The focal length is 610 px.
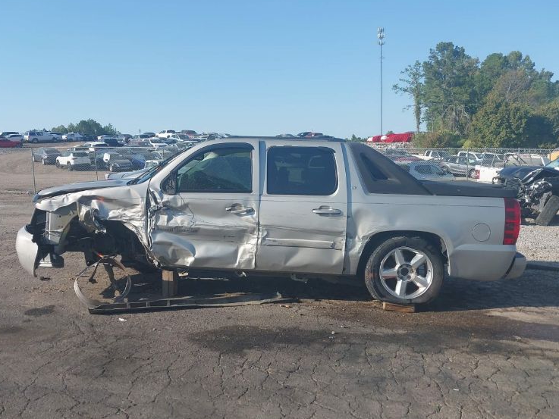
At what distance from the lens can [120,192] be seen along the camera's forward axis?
254 inches

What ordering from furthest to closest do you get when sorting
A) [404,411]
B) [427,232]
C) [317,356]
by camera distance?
[427,232], [317,356], [404,411]

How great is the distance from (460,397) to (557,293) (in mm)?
3645

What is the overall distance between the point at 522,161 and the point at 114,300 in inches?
971

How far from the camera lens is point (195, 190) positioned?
6469 mm

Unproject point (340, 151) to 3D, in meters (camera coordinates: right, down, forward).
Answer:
(0.66, -0.64, 6.61)

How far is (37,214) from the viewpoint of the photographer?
6807mm

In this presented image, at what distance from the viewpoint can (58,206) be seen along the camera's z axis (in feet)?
21.3

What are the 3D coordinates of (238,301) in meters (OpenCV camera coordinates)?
(-0.45, 1.01, 6.62)

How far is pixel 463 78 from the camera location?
255ft

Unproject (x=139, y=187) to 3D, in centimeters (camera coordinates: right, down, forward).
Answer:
(-149, -24, 646)

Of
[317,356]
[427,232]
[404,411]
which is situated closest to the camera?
[404,411]

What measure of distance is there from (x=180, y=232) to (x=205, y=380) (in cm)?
213

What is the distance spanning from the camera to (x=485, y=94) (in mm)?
76417

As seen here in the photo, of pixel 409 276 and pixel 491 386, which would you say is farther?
pixel 409 276

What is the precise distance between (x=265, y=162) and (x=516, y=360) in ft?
10.1

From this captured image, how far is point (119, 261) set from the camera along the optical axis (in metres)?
7.37

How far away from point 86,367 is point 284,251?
92.4 inches

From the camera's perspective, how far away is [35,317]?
6.11m

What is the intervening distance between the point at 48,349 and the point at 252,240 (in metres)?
2.24

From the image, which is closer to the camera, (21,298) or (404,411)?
(404,411)

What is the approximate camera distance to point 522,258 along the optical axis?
259 inches

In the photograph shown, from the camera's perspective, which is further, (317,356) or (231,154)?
(231,154)
